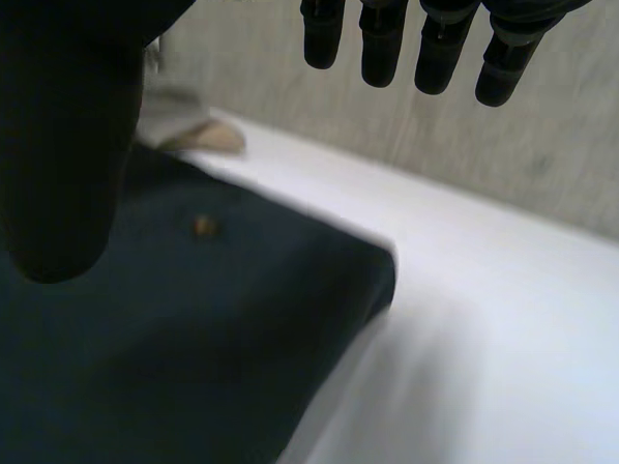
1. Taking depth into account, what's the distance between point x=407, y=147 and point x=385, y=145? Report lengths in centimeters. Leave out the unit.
3.7
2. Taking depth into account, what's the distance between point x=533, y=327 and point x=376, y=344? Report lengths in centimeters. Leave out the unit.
13.7
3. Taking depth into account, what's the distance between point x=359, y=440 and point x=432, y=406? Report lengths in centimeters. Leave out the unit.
5.1
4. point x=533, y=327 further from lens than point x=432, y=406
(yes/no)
Yes.
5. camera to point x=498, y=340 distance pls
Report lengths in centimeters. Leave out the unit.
28.8
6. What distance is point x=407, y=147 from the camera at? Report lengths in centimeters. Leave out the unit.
66.2
